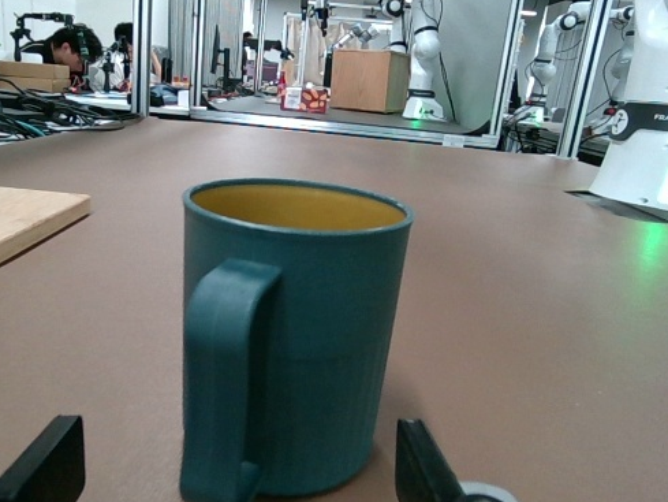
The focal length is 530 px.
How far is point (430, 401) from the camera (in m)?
0.241
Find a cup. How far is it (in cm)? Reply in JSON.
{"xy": [294, 261], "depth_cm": 15.1}
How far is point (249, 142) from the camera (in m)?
1.157
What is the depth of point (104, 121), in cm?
134.4
